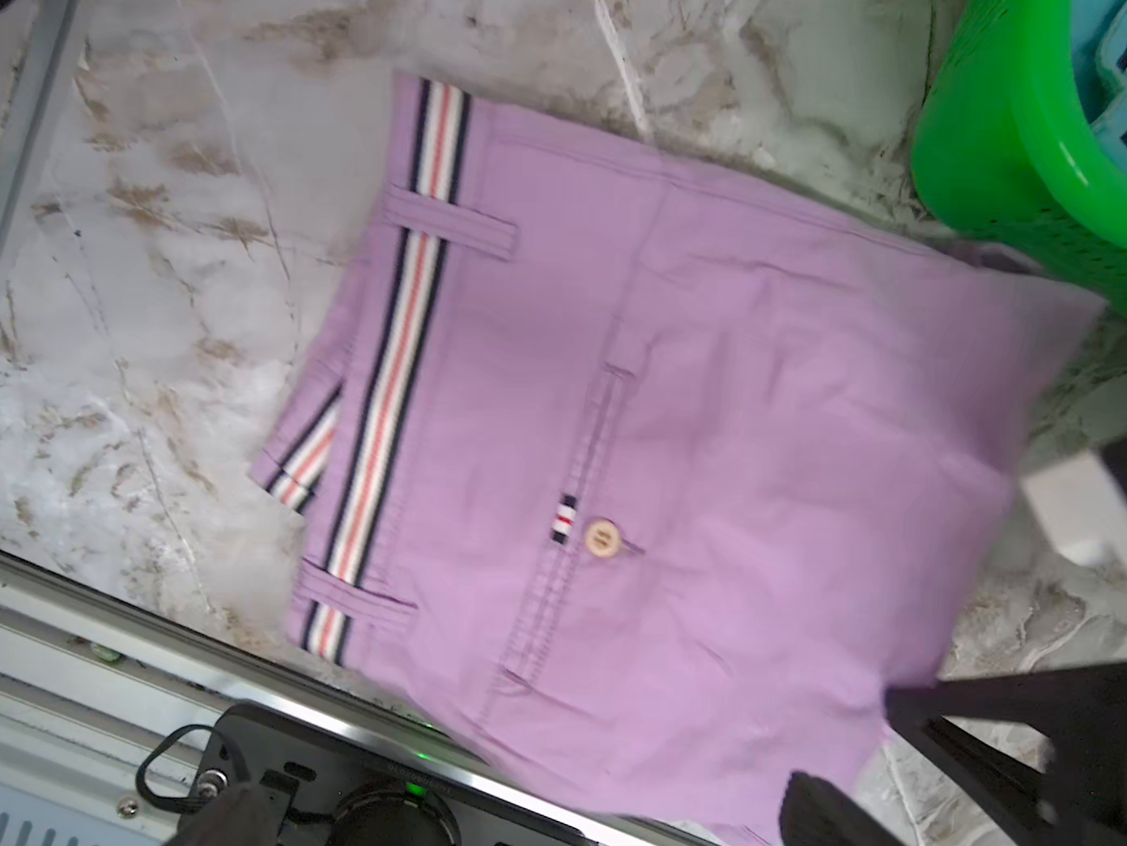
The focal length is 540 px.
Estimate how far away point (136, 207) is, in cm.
23.5
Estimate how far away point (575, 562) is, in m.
0.238
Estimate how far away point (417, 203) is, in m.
0.227
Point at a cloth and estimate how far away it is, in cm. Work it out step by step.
Pixel: (662, 405)
Opposite edges: (308, 355), (962, 599)
Size in pixels = sqrt((962 - 308)^2 + (599 - 355)^2) = 698 px
Actual size ≈ 29.9 cm
Depth = focal length * actual size / size in pixels = 540 * 29.9 / 698 = 23.1 cm
